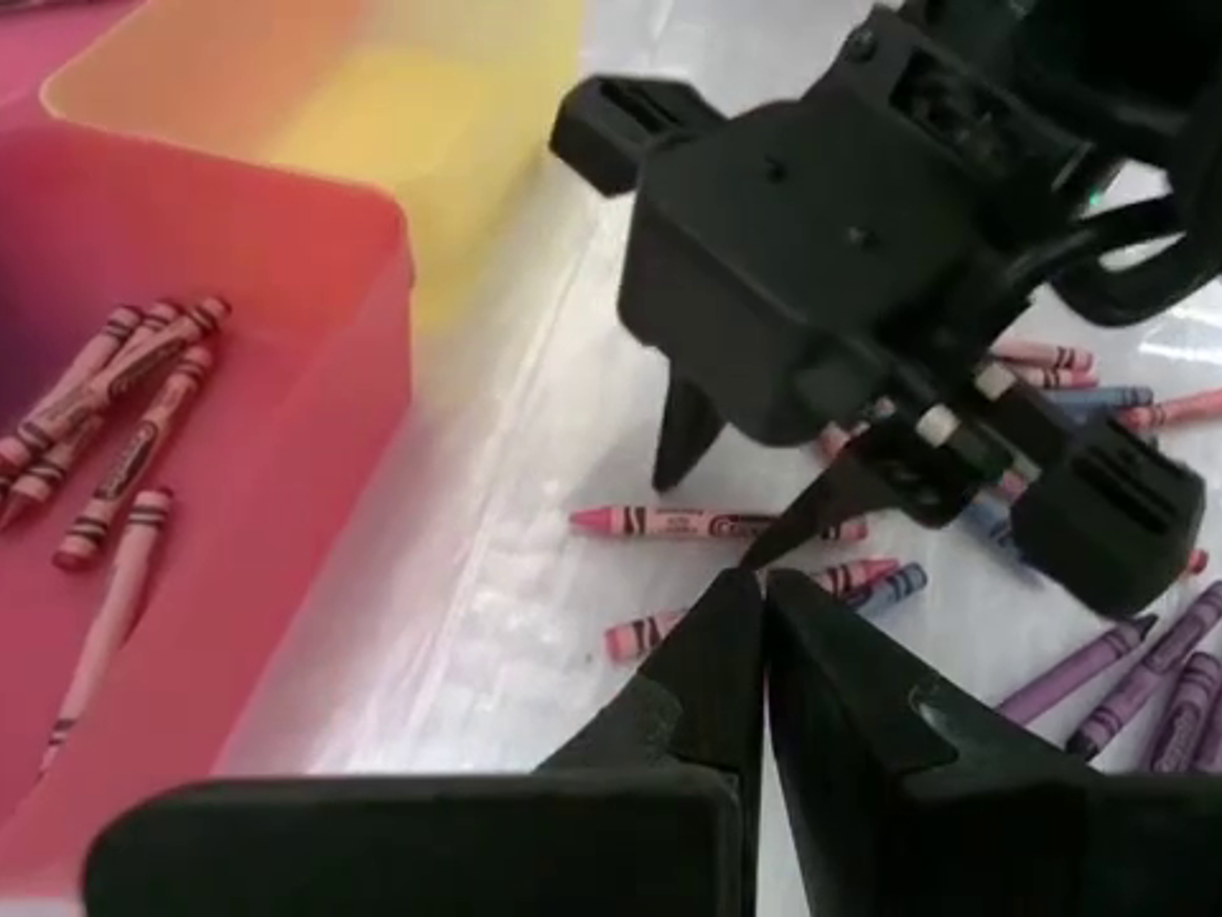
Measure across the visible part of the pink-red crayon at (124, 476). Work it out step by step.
Real size ~ 8.1 cm
Edges: (67, 568), (205, 348)
Size in pixels = sqrt((205 - 67)**2 + (568 - 348)**2) = 260 px
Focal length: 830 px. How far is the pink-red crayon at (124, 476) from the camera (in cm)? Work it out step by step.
Distance from the camera = focal length * real size / size in pixels = 830 * 8.1 / 260 = 25.9 cm
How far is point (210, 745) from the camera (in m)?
0.198
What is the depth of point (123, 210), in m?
0.253
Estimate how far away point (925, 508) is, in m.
0.192
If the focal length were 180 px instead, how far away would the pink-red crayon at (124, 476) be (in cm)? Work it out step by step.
Distance from the camera = focal length * real size / size in pixels = 180 * 8.1 / 260 = 5.6 cm
